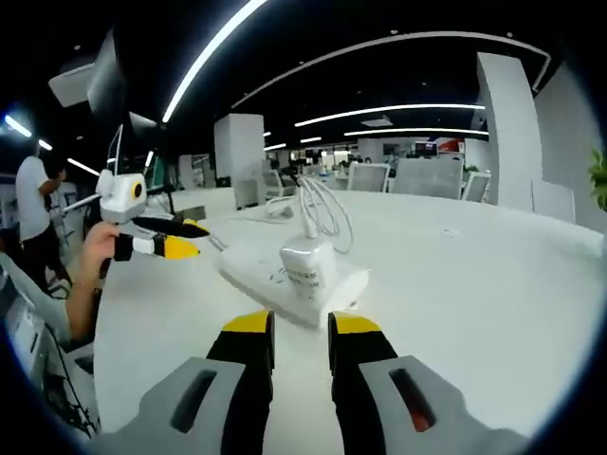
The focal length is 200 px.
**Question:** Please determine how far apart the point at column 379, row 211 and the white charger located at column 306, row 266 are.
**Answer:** 0.54 meters.

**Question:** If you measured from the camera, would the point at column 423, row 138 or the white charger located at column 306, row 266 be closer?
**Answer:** The white charger located at column 306, row 266.

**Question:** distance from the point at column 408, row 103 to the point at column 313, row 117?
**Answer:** 2.33 meters.

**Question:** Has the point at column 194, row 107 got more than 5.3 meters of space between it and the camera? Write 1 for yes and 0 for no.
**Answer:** 0

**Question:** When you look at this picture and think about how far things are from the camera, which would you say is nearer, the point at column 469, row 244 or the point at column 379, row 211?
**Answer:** The point at column 469, row 244.

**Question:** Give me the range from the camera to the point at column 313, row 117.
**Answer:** 4.47 meters.

